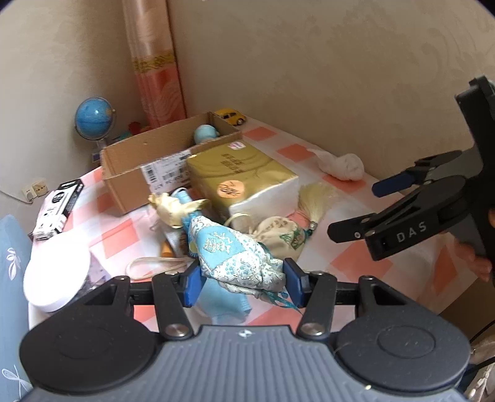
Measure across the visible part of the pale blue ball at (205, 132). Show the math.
Physical size ≈ 4.5 cm
Opposite edges: (193, 136), (216, 130)
Apparent size = √((216 − 193)² + (136 − 130)²) = 24 px
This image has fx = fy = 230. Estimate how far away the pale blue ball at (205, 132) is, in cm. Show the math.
Distance = focal length × physical size / apparent size = 230 × 4.5 / 24 = 43.1 cm
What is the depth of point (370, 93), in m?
0.293
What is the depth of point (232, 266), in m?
0.132
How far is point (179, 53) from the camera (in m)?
0.738
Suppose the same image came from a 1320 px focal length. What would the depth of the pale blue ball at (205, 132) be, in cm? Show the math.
Distance = focal length × physical size / apparent size = 1320 × 4.5 / 24 = 247.5 cm
